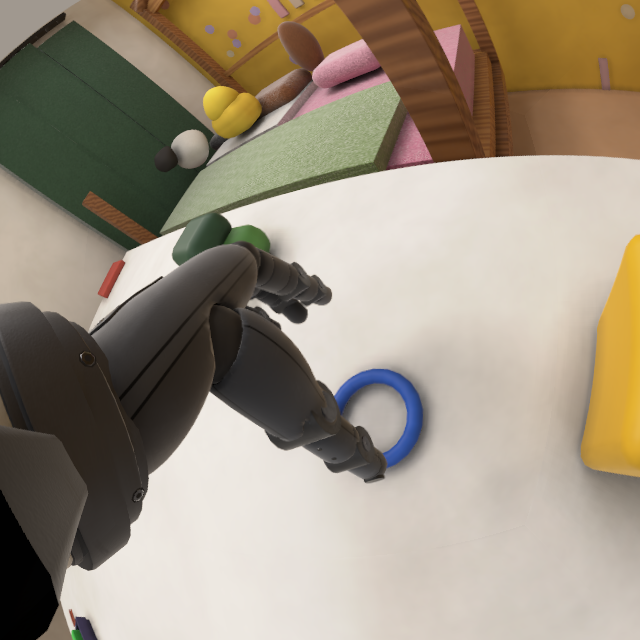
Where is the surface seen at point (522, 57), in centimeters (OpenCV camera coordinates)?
(118.6, -153.7, 100.2)

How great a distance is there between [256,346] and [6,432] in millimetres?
74

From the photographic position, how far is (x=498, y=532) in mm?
132

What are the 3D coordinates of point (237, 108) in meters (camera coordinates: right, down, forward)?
(-0.429, -1.101, 1.270)

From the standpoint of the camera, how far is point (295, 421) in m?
0.098

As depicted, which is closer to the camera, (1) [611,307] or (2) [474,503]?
(1) [611,307]

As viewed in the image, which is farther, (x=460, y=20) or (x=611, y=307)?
(x=460, y=20)

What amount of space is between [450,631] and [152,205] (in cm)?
234.2

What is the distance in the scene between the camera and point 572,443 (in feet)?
0.424

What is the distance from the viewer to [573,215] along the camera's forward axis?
18.0cm

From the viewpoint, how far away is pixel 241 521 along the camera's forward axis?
0.804 feet

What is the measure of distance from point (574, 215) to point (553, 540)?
0.794 feet

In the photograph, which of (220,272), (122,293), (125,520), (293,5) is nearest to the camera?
(125,520)

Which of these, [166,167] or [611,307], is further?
[166,167]

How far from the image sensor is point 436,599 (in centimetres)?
12.8

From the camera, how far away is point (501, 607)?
0.334 feet

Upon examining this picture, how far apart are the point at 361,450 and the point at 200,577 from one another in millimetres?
304

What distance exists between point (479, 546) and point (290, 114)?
1634mm

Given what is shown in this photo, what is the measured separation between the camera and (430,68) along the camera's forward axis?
0.293m

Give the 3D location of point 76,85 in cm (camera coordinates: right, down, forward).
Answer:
(-167.2, -161.0, 113.5)

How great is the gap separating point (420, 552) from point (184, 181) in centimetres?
242.0

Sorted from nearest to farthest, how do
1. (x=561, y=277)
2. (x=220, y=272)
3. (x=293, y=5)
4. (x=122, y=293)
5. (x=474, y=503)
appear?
(x=220, y=272) < (x=474, y=503) < (x=561, y=277) < (x=122, y=293) < (x=293, y=5)

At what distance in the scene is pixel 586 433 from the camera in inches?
4.46
